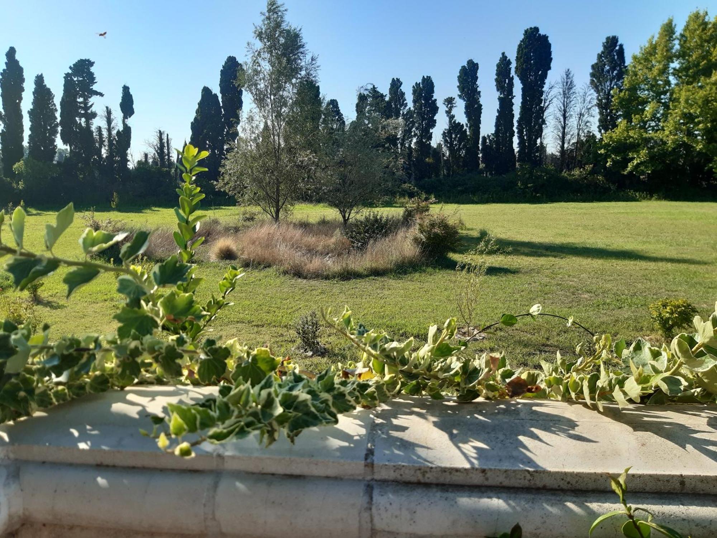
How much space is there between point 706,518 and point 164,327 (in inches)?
38.3

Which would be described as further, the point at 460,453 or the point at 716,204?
the point at 716,204

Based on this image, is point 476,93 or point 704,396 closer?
point 704,396

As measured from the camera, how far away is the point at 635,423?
0.88 meters

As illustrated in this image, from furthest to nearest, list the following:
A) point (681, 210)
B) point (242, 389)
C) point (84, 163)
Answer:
point (84, 163) > point (681, 210) > point (242, 389)

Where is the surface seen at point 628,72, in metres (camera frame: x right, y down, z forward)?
(18.90, -13.72, 37.06)

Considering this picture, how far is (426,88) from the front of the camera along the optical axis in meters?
44.5

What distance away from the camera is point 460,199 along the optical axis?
112 feet

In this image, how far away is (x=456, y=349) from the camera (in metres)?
1.08

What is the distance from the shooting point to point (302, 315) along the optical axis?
19.7 ft

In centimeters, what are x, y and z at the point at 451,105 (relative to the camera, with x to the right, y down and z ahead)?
(778, -1360, 4419)

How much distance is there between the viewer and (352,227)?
13.9 meters

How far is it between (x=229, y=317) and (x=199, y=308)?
237 inches

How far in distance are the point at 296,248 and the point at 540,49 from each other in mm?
36176

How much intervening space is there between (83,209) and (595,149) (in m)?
32.2

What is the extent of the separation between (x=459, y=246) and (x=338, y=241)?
2741 mm

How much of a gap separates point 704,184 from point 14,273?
133 feet

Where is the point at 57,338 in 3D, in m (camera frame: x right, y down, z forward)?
(-3.11, 0.72, 5.48)

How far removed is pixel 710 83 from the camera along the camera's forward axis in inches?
1208

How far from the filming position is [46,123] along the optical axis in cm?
3438

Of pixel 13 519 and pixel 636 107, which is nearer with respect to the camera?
pixel 13 519

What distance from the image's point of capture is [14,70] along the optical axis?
34.0m

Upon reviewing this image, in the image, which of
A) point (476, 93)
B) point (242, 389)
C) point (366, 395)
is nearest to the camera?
point (242, 389)
